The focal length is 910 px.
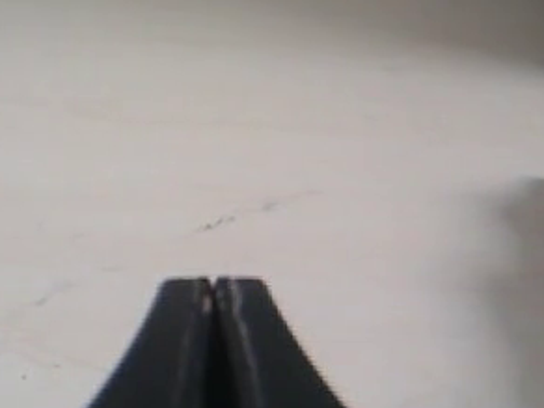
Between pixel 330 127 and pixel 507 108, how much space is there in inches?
3.53

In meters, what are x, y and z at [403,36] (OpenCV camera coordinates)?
(0.073, -0.093, 0.510)

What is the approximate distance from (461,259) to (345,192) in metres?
0.058

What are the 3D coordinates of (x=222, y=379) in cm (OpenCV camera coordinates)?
(-0.5, 1.8, 9.7)

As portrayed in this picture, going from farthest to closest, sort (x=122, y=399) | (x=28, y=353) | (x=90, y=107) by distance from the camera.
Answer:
(x=90, y=107) > (x=28, y=353) > (x=122, y=399)

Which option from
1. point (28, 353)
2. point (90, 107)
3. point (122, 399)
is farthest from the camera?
point (90, 107)

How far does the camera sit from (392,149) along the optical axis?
0.432m

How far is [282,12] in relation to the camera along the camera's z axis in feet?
1.720

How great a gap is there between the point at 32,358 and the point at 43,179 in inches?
3.90

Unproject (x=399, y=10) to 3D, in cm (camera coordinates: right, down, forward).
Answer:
(7.4, -11.3, 53.1)

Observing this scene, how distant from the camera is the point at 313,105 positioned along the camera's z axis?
1.496 feet

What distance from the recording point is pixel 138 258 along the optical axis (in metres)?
0.372

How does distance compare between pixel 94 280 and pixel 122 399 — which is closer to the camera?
pixel 122 399

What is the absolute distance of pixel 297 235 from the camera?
0.385 meters

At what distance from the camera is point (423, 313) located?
357 mm

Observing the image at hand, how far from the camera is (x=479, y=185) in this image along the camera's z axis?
415mm

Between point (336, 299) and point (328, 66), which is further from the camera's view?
point (328, 66)

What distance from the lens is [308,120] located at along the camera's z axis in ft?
1.465

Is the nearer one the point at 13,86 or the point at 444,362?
the point at 444,362

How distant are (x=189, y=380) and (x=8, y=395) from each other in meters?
0.249

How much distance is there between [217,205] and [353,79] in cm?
12.2

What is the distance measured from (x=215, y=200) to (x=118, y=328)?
0.261 feet

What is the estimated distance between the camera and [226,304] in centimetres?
10.8
